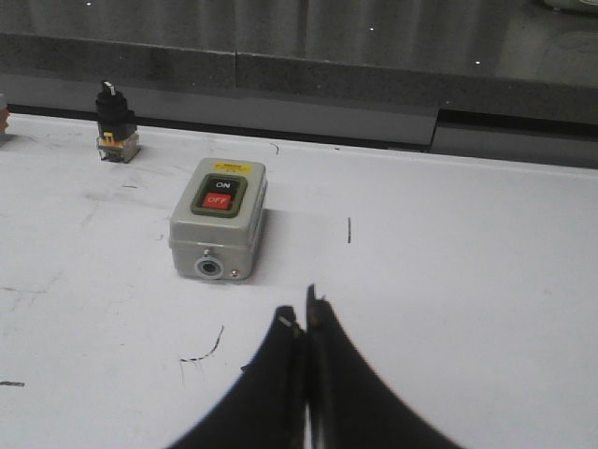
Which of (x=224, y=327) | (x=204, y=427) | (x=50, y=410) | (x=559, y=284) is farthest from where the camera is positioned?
(x=559, y=284)

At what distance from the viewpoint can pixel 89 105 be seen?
536 millimetres

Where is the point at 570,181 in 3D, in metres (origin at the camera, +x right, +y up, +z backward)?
(0.294, 0.035, -0.498)

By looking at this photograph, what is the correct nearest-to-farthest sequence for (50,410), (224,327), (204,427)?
1. (204,427)
2. (50,410)
3. (224,327)

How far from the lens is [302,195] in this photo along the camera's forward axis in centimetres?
44.0

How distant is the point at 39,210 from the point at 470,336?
1.154 ft

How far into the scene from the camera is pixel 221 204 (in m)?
0.32

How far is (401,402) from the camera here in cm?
7.1

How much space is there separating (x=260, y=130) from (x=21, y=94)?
272 millimetres

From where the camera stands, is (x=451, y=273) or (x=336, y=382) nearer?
(x=336, y=382)

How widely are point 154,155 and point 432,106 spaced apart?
29.7cm

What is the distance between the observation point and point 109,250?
1.168 feet

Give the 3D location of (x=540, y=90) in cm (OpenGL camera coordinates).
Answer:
(24.6, 12.4, -46.7)

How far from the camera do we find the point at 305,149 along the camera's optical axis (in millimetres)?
520

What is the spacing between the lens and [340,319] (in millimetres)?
315

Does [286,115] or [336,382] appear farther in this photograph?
[286,115]

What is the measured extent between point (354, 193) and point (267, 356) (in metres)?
0.37

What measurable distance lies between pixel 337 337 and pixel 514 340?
0.26 meters

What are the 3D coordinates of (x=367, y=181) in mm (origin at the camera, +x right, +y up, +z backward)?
(73, 32, -468)

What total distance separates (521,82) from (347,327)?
0.32m

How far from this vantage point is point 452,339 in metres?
0.31

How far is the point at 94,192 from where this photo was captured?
0.42 metres

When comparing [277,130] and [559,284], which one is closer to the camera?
[559,284]
